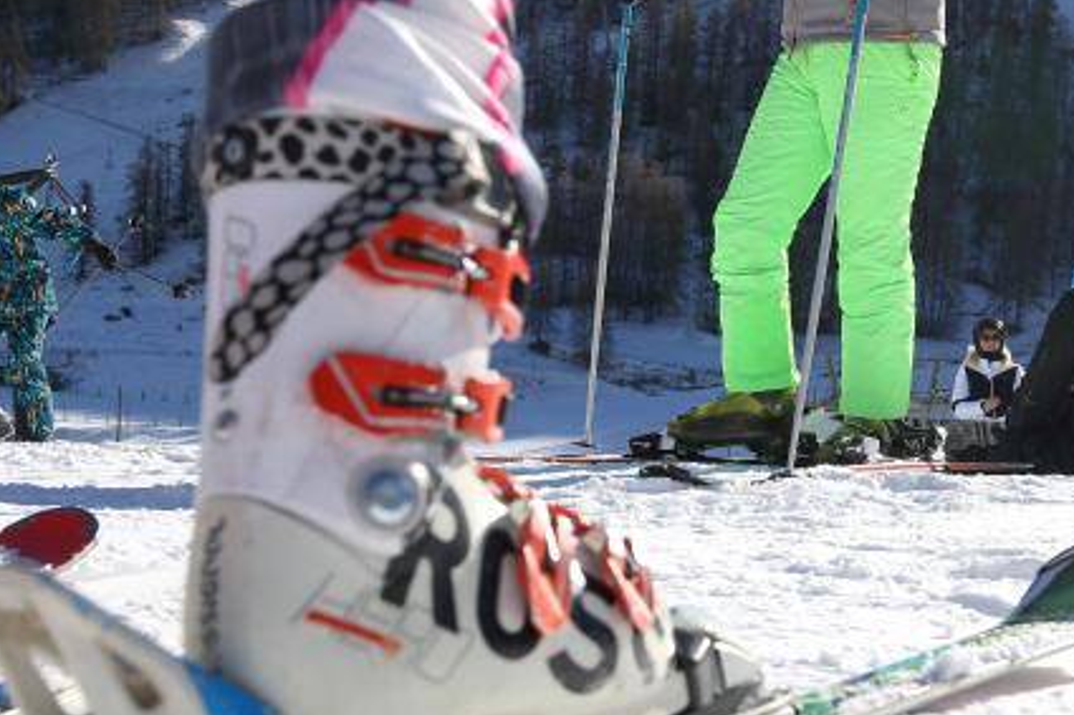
Find the distance between the distant skier located at 799,102 and the camera.
A: 11.57 metres B: 6.15 metres C: 3.27 metres D: 1.74 metres
Answer:
C
Between the ski pole located at 835,183 and the distant skier located at 799,102, how far is it?
A: 0.87 metres B: 0.53 metres C: 0.32 metres D: 0.19 metres
Answer:
C
I'd like to know which is nearer the camera: the spot at pixel 271,443 or the green ski pant.
A: the spot at pixel 271,443 B: the green ski pant
Answer:
A
